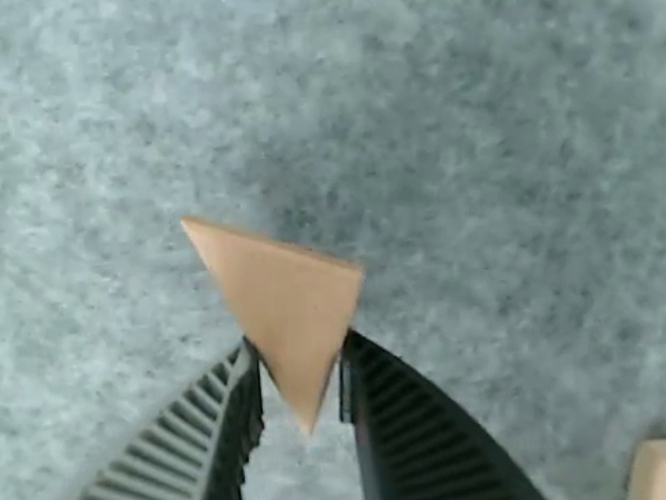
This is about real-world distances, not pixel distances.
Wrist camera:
Straight-line distance, the point at [103, 291] to the point at [60, 49]? Tell me briefly.
Around 4.9 cm, point to point.
What's the range from the camera to the point at [594, 349]? Answer in a sentence.
That's 14.1 cm.
Estimate the distance that separates the point at [250, 189] and the point at [435, 137]. Tell me briefly.
4.1 cm
I want to know how far the point at [330, 245] is from the camera. Tell me briefly.
Estimated at 13.8 cm.
I need the actual distance from the point at [594, 349] to the point at [330, 245], not the on-screen one. Tell me briefly.
About 6.5 cm apart.
depth of the point at [435, 137]
Answer in a sentence.
The depth is 13.4 cm.
Need depth of the point at [103, 291] from the camera. Answer in a sentence.
It's roughly 13.5 cm from the lens.
I want to know how far the point at [250, 189] is from the camera. Answer in a sentence.
The depth is 13.2 cm.
